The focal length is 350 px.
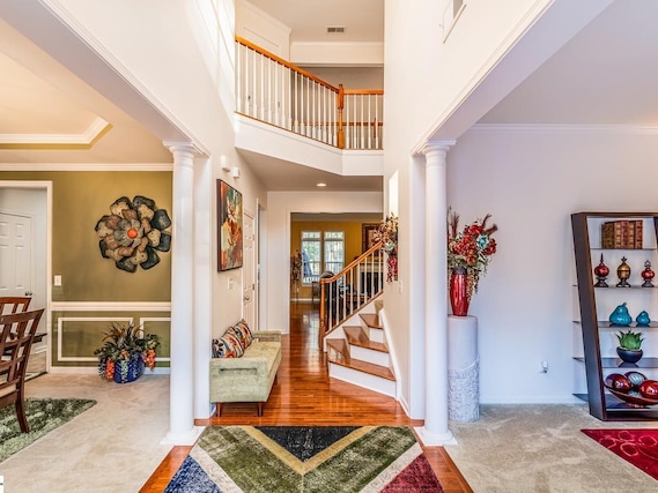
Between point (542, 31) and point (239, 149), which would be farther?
point (239, 149)

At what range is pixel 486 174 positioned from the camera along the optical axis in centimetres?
378

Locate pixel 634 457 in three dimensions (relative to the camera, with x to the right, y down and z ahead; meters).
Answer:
(2.28, 1.58, 2.70)

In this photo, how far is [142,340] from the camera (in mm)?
4359

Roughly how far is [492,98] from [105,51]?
2.06 metres

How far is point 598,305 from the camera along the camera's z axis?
3.74 metres

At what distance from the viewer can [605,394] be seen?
11.7 feet

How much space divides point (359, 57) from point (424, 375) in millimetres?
5923

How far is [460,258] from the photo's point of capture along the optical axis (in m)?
3.27

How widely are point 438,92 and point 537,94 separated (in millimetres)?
1057

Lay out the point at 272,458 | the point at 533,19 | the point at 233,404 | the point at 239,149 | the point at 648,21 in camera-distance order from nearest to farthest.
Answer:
1. the point at 533,19
2. the point at 648,21
3. the point at 272,458
4. the point at 233,404
5. the point at 239,149

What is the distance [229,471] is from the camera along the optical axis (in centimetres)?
245

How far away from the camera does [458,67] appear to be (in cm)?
221

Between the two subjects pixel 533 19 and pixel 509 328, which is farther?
pixel 509 328

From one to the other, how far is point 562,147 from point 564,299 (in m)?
1.61

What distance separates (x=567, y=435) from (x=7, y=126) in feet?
19.9

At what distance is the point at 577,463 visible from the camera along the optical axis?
2616 millimetres

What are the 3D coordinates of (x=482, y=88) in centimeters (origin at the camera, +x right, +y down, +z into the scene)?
(85, -87, 197)

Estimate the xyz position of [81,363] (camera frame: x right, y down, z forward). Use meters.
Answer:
(-3.17, 1.49, 4.43)

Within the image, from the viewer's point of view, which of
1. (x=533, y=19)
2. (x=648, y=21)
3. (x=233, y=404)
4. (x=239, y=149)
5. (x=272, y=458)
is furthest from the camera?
(x=239, y=149)

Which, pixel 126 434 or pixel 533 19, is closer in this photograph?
pixel 533 19

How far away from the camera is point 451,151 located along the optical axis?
3.77m

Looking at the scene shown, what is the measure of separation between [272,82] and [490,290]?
416cm
